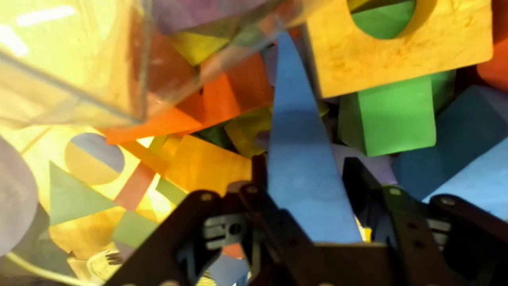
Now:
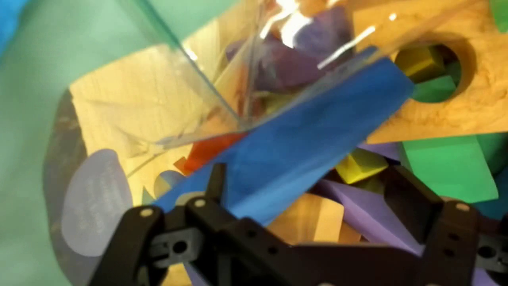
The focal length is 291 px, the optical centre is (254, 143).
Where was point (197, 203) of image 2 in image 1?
on the gripper
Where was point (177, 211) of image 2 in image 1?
on the gripper
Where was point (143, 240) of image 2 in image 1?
on the gripper
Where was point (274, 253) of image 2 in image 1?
on the gripper
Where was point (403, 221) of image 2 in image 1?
on the gripper
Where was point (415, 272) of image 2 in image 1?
on the gripper
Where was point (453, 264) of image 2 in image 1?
on the gripper
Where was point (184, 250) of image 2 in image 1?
on the gripper
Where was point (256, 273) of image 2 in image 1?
on the gripper
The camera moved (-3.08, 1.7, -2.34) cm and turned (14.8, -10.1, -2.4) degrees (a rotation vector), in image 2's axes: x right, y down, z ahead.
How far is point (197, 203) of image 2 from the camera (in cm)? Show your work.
Same point in image 1: it moves with the camera, so can't triangulate
Depth ≈ 11.3 cm
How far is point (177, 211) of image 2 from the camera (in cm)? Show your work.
Same point in image 1: it moves with the camera, so can't triangulate
Depth ≈ 11.5 cm
